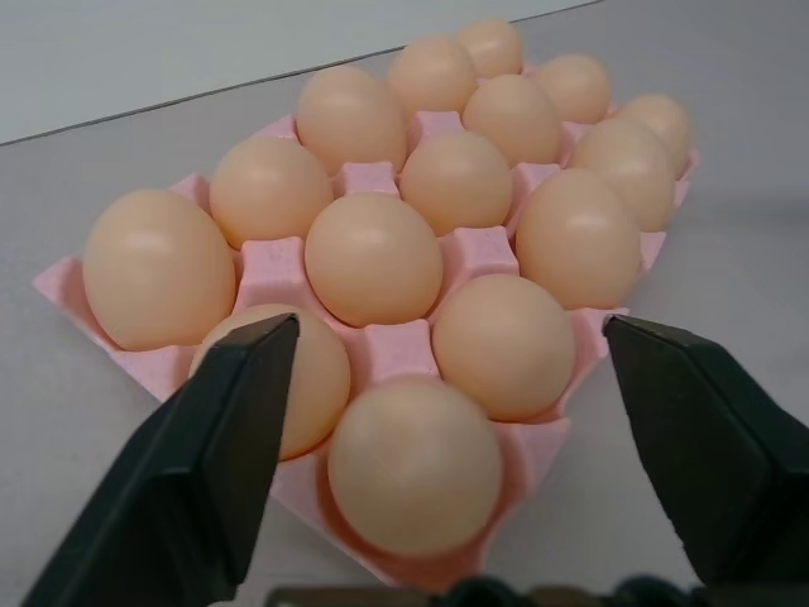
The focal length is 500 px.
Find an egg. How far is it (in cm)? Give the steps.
Location: (158, 271)
Endpoints: (84, 276), (231, 260)
Apparent size = √((231 - 84)² + (276 - 260)²) = 148 px
Real size ≈ 3.7 cm
Depth = focal length × real size / apparent size = 500 × 3.7 / 148 = 12.5 cm
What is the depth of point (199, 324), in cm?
12.3
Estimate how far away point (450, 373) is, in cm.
12.9
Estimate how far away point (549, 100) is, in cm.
19.5
